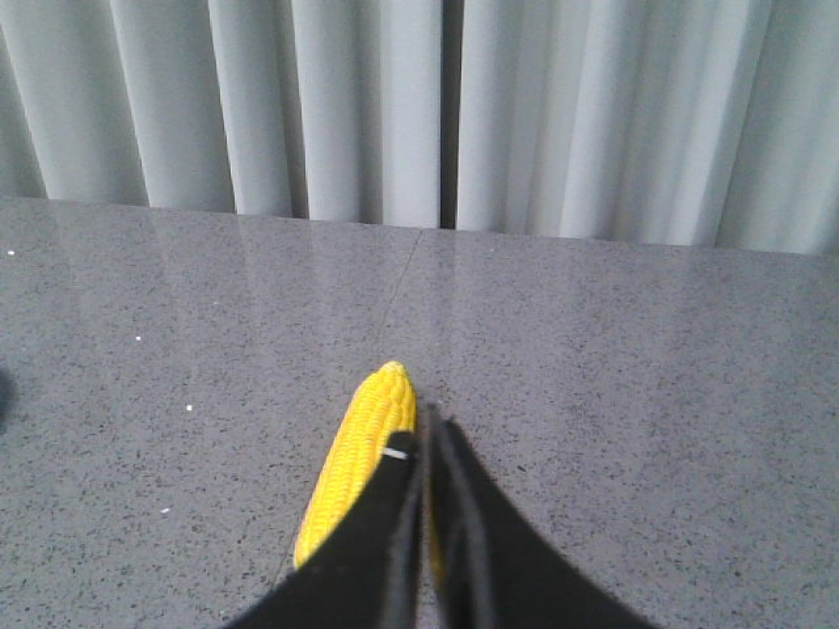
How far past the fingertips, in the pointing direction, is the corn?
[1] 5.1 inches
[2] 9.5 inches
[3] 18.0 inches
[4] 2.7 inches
2
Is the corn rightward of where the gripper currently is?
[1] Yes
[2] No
2
